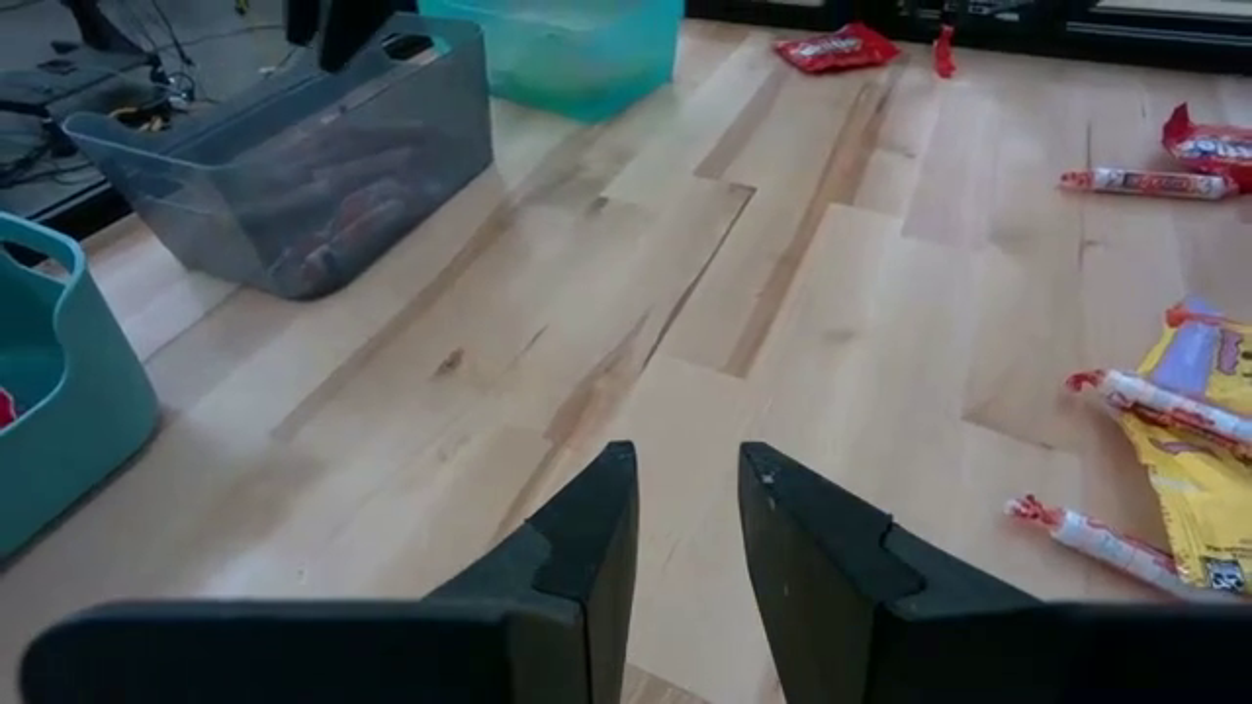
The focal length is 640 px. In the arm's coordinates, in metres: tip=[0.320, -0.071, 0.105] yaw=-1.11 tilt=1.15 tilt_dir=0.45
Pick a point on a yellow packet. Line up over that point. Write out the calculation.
Yellow packet: pixel (1198, 362)
Where the gripper would land: (662, 696)
Error right in the image ≈ 0.214 m
Error up in the image ≈ 0.112 m
Image right, in the arm's axes = (cos(yaw), sin(yaw)) = (cos(-1.11), sin(-1.11)) = (0.445, -0.896)
Image up, in the arm's axes = (-sin(yaw), cos(yaw)) = (0.896, 0.445)
Move = error right * image right + error up * image up = 0.214 * (0.445, -0.896) + 0.112 * (0.896, 0.445) = (0.196, -0.142) m
New position = tip + move = (0.320, -0.071) + (0.196, -0.142) = (0.516, -0.213) m
Length of the move = sqrt(0.196^2 + (-0.142)^2) = 0.242 m
Lined up before moving (within 0.02 m)? 0.242 >= 0.02, so no
